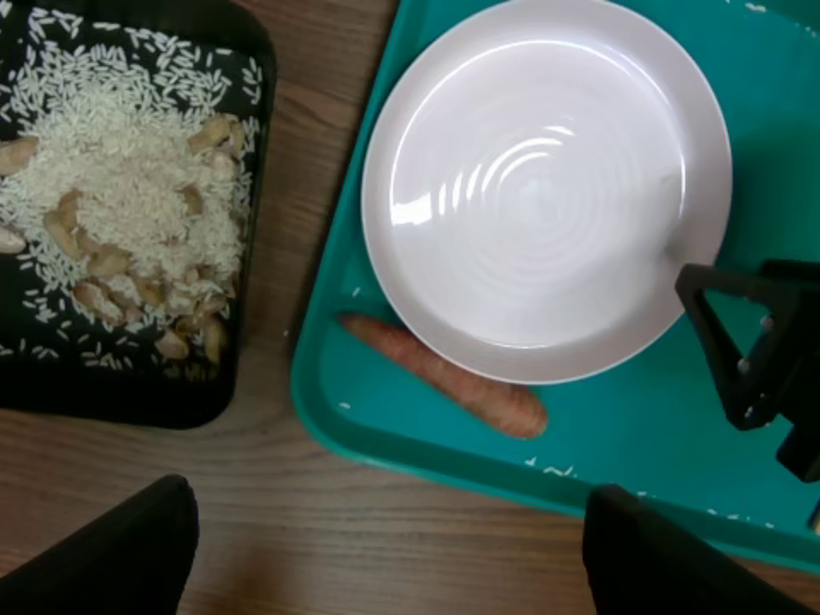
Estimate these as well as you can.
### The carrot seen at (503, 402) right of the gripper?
Yes.

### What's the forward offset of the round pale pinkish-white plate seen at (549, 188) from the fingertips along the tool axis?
~21.3 cm.

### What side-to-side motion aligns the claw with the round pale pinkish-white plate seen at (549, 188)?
Right: 8.1 cm.

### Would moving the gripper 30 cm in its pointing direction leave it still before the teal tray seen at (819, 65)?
No.

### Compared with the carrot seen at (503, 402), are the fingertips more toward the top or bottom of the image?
Bottom.

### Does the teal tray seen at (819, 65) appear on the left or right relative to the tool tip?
Right.

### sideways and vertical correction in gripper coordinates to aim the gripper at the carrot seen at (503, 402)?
Right: 5.8 cm, down: 9.7 cm.

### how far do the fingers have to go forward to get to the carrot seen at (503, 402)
~16.6 cm.

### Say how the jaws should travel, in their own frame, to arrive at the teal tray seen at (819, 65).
Right: 22.5 cm, up: 6.0 cm, forward: 24.6 cm.

